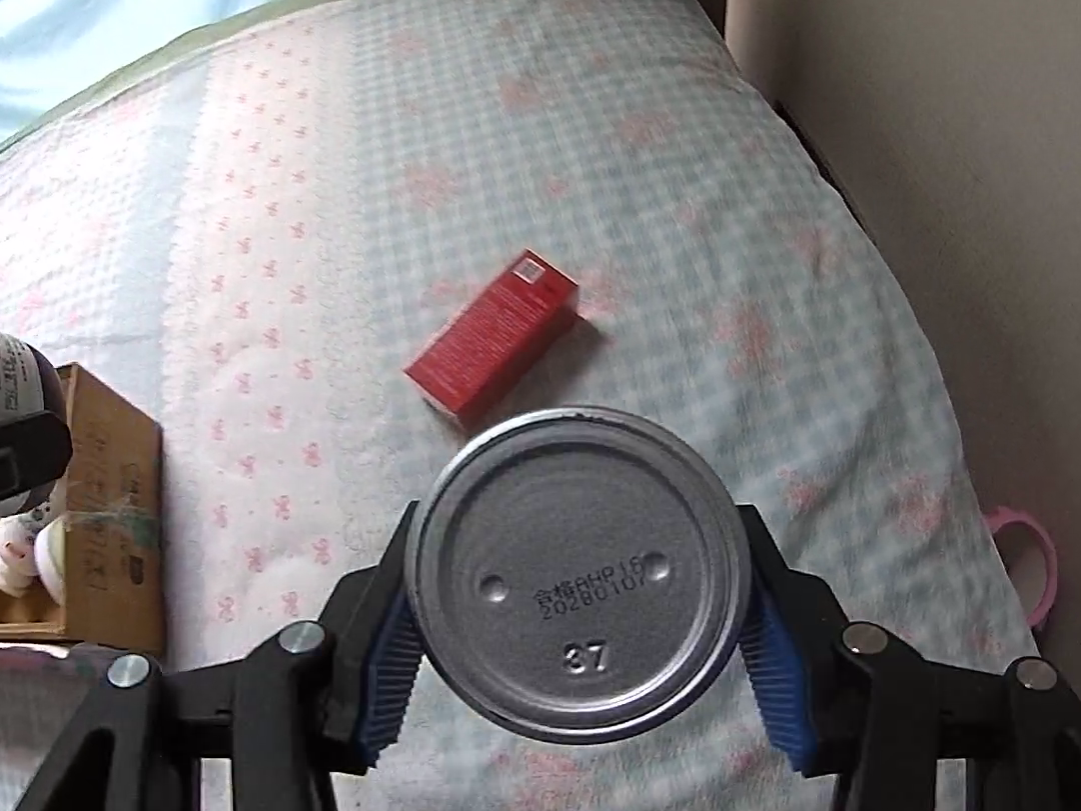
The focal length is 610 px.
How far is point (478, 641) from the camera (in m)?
0.082
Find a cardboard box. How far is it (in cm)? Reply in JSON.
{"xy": [114, 476], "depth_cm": 29.2}
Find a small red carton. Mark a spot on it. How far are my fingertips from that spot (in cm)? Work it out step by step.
Where the fingertips would meet: at (585, 533), depth ≈ 12.9 cm
Small red carton: at (503, 332), depth ≈ 33.8 cm
Forward = object depth − fingertip depth = 33.8 − 12.9 = 20.9 cm
Right of the fingertips ≈ -4.4 cm
Down from the fingertips ≈ -5.4 cm
Total distance = √(forward² + right² + down²) = √(20.9² + (-4.4)² + (-5.4)²) = 22.0 cm
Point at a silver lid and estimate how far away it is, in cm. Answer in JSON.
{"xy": [574, 553], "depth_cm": 8.4}
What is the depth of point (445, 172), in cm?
44.3
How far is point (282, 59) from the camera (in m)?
0.536
